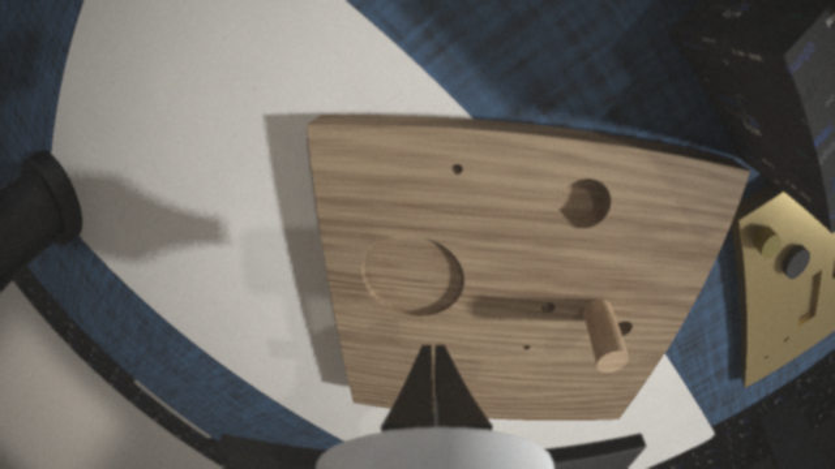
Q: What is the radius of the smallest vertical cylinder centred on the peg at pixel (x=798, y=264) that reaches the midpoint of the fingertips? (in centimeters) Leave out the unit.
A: 22.9
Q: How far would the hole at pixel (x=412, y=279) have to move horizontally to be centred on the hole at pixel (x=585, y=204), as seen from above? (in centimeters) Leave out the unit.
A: 9.1
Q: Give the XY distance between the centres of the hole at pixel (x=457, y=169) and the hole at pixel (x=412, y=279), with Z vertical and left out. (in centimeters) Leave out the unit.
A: 6.3
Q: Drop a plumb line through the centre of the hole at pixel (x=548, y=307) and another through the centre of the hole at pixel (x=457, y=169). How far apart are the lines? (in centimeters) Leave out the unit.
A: 9.0
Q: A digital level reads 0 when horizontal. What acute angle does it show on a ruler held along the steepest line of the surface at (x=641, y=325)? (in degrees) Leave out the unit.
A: 0
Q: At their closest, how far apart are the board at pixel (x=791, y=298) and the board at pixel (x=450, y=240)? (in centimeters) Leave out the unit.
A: 1.1
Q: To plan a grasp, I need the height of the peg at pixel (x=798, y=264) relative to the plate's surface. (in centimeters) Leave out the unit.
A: 0.6
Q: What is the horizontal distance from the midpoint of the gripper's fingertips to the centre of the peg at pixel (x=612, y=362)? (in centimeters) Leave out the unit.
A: 8.7
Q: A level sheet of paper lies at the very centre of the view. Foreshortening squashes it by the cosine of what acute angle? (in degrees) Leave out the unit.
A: 33
